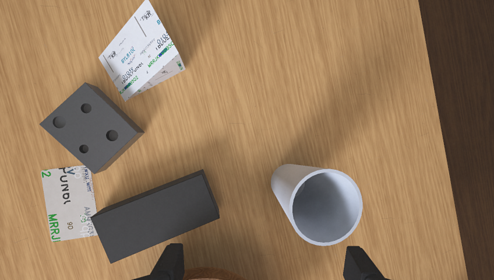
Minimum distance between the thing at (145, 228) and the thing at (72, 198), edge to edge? Approx. 8 millimetres.
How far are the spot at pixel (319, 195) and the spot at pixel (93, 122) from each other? Approx. 265 millimetres.
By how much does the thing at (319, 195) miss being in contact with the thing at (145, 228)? Approx. 70 millimetres.
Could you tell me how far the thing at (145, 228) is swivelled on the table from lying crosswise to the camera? Approx. 21 deg.
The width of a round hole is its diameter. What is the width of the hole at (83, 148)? Approx. 9 millimetres.
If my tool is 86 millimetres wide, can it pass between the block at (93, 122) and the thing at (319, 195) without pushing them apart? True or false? True.
